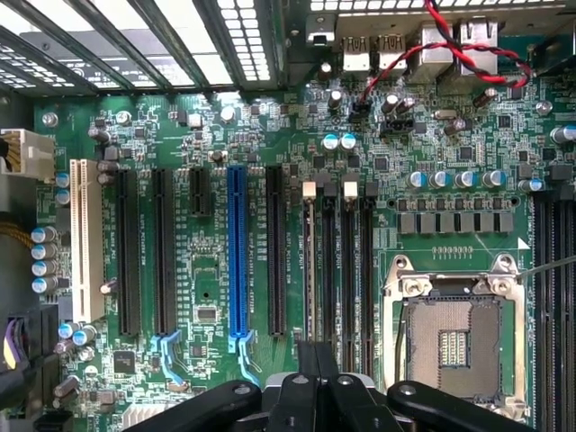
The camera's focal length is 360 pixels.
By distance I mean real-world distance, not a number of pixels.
[request] How far off is point (44, 166) from point (337, 177)? Roughly is fine.
[reply] 16 cm
[request] How far off is point (243, 361) from point (22, 295)? Roughly is fine.
[reply] 13 cm
[request] How far off is point (456, 351) from point (126, 287)? Roughly is fine.
[reply] 18 cm
[request] What is the distance between the camera and point (126, 287)? Roughly is fine.
[reply] 19 cm
[request] Tell me the distance from the camera to point (467, 292). Roughly is fine.
[reply] 19 cm
